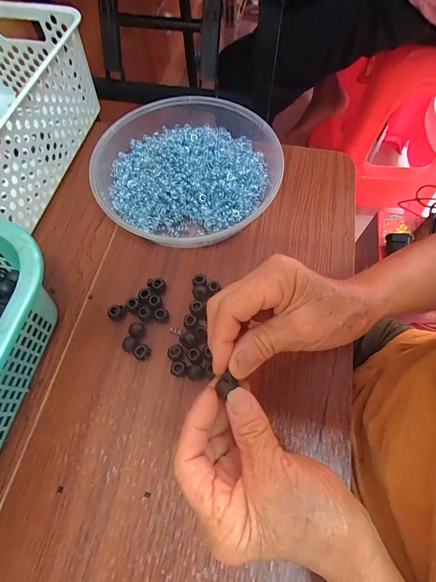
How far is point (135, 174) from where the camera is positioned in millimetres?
365

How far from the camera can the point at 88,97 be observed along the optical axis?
416 millimetres

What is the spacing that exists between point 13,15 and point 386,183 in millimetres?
908

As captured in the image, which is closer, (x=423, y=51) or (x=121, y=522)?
(x=121, y=522)

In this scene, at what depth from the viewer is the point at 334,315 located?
183 mm

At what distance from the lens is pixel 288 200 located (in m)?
0.372

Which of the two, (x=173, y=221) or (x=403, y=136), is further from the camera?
(x=403, y=136)

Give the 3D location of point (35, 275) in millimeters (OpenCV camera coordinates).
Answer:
(-141, -12, 226)

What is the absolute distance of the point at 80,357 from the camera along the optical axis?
0.989 ft

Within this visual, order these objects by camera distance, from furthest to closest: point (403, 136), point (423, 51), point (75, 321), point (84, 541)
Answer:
point (403, 136), point (423, 51), point (75, 321), point (84, 541)

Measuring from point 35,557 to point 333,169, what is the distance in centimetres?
50.8

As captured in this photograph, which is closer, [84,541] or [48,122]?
[84,541]

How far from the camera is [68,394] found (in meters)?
0.287

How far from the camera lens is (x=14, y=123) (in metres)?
0.302

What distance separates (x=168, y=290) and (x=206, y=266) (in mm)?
53

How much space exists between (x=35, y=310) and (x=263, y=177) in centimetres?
28.7

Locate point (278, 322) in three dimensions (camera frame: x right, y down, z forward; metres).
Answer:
(0.039, 0.021, 0.190)

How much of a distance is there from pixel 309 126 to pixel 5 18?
3.037 ft

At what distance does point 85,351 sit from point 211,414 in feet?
0.589

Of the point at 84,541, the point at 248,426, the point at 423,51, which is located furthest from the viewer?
the point at 423,51

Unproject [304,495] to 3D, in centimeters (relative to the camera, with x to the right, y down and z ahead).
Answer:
(4.6, 10.8, 15.4)

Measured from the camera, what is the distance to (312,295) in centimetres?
18.1

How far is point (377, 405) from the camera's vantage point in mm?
289
